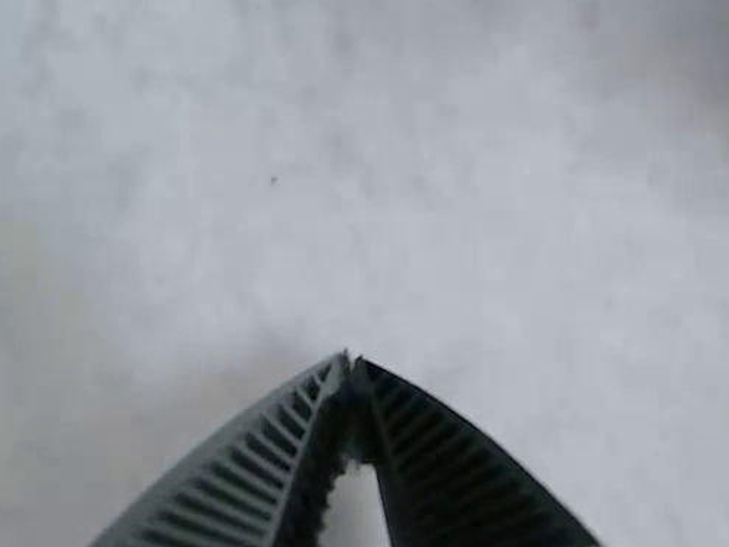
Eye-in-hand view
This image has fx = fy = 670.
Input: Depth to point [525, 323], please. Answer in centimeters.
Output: ~14.2 centimeters.
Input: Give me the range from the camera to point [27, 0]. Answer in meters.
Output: ~0.156 meters.
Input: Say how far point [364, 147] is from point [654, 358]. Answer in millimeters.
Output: ~76 millimeters.
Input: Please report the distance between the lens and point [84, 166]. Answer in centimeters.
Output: ~15.4 centimeters.
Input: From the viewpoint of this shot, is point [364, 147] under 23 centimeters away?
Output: Yes.
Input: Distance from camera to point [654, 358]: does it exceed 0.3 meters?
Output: No.
